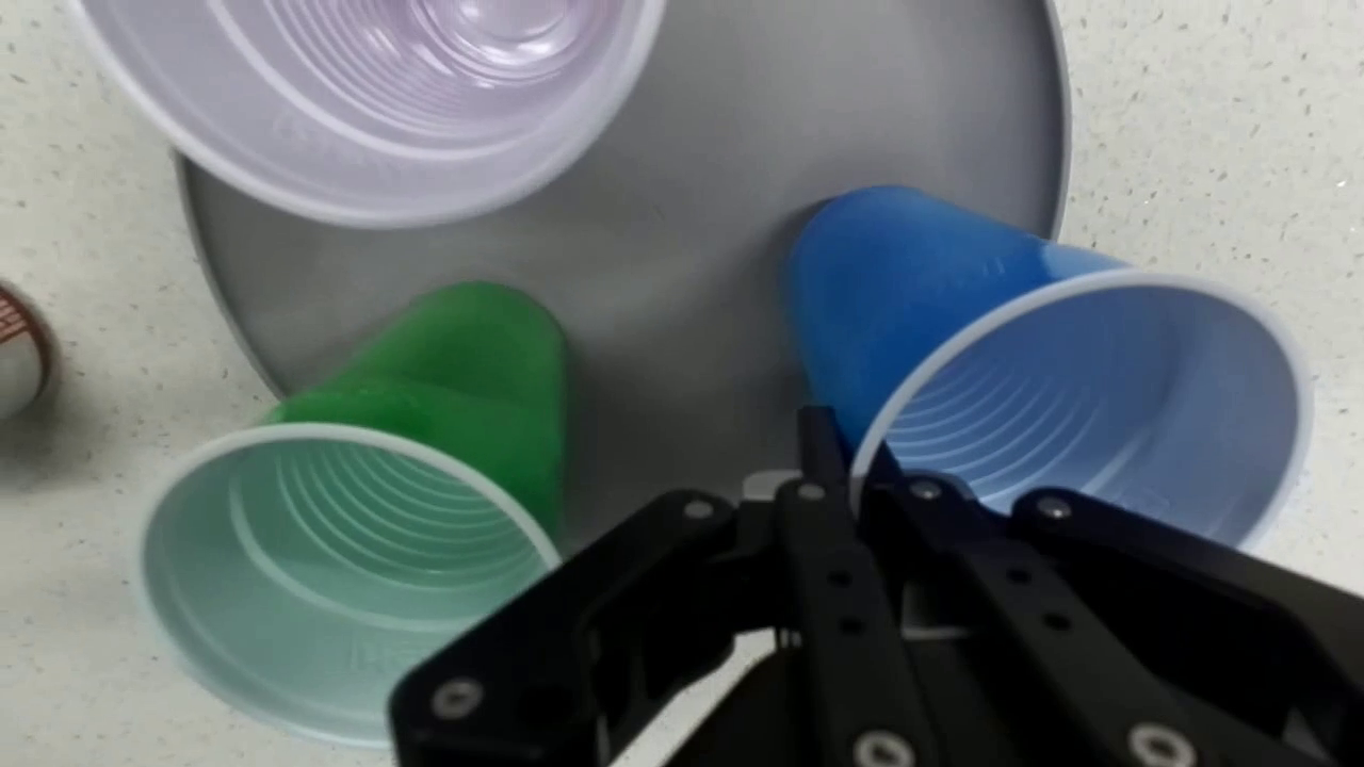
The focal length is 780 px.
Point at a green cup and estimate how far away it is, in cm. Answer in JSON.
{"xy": [353, 528], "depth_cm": 22.4}
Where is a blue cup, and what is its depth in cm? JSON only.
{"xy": [1039, 365], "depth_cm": 20.6}
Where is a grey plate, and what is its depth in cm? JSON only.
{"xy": [807, 99], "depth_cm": 23.7}
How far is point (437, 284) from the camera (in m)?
0.258
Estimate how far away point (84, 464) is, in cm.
28.6
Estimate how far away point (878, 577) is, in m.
0.096
